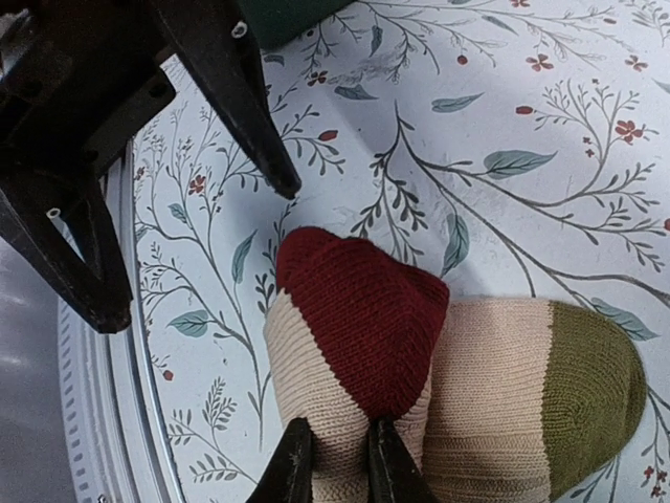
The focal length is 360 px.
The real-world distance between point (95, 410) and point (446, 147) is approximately 268 mm.
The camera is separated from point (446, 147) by 151 mm.
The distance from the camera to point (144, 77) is 109 mm.
